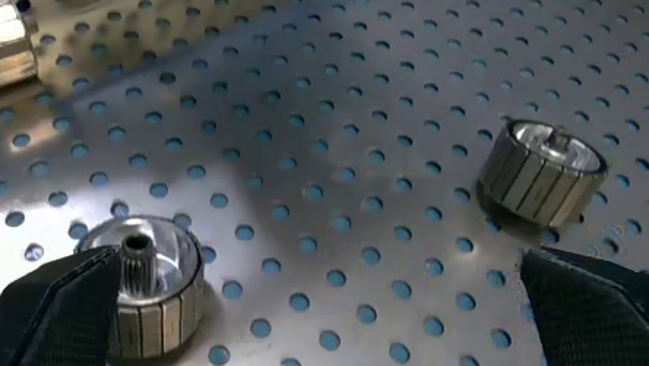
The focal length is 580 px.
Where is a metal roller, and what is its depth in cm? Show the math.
Location: (541, 172)
Edge pixels: (492, 148), (589, 196)
Apparent size = sqrt((589 - 492)^2 + (196 - 148)^2) = 108 px
True size ≈ 3.4 cm
Depth = focal length * true size / apparent size = 580 * 3.4 / 108 = 18.3 cm
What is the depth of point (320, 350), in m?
0.172
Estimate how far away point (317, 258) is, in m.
0.190
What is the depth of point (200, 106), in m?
0.221
